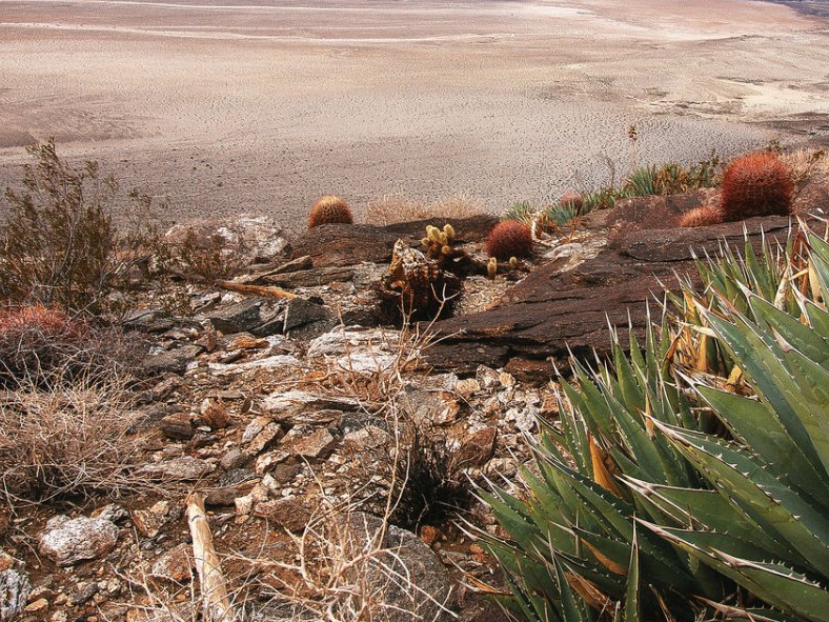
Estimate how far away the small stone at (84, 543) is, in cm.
323.0
